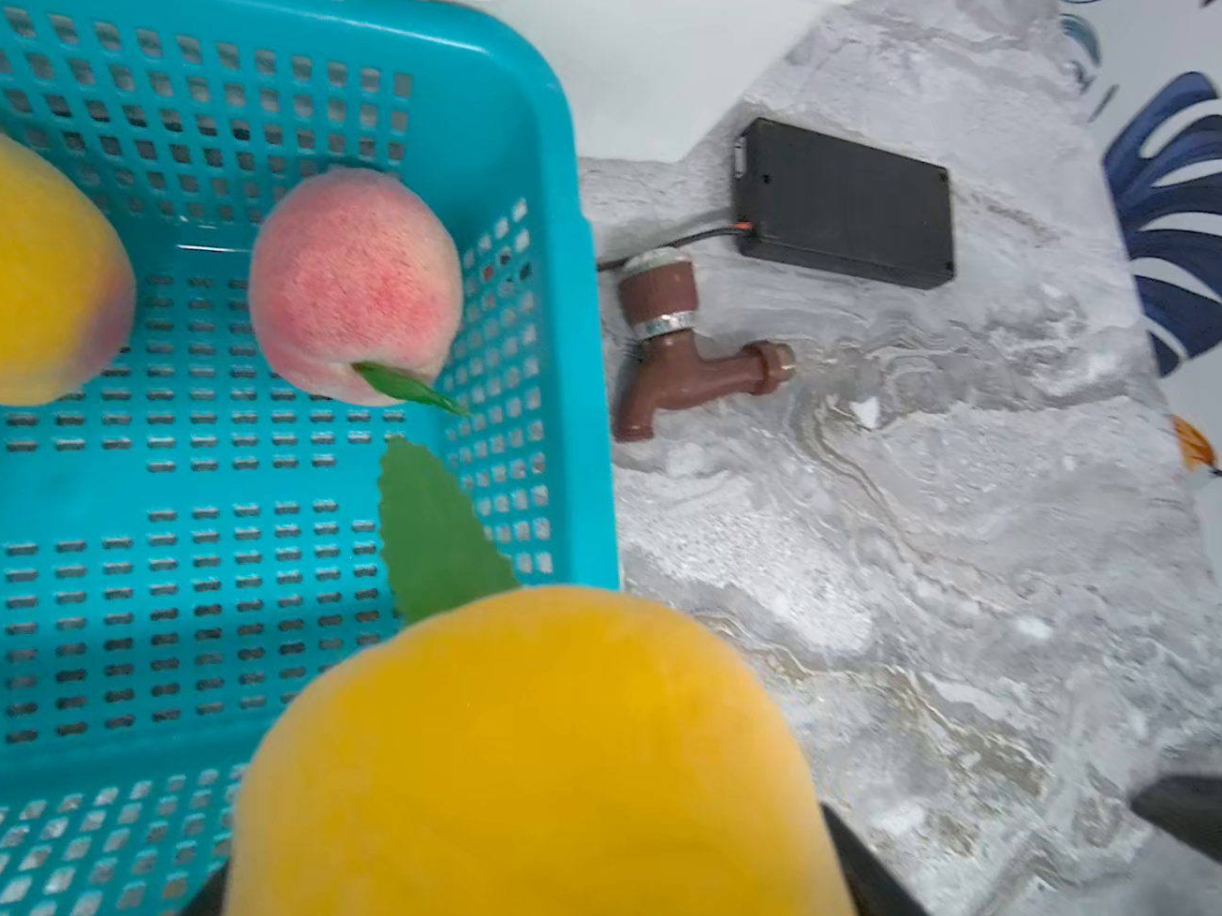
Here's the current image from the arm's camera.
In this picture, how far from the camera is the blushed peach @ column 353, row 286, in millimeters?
201 mm
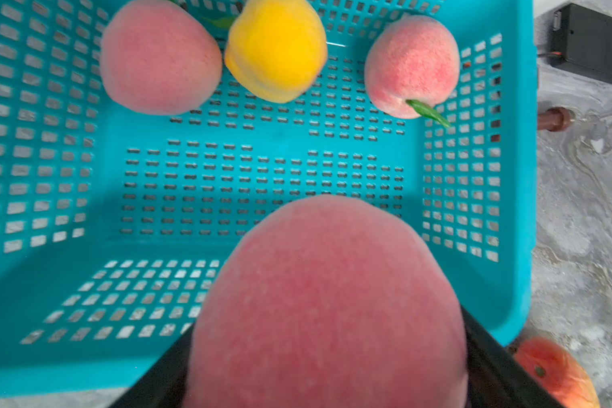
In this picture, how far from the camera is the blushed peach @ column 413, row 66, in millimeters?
202 mm
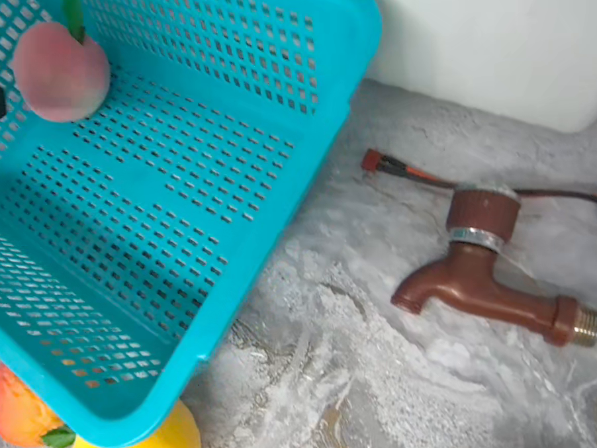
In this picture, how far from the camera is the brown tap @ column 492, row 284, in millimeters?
259 mm
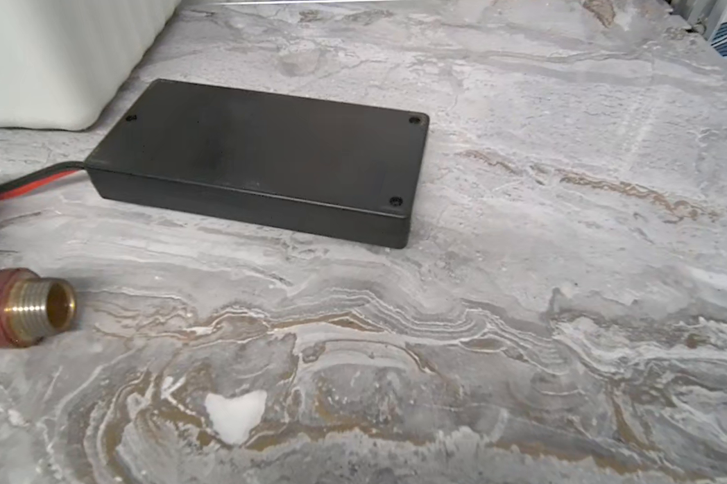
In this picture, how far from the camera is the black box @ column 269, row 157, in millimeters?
206 mm
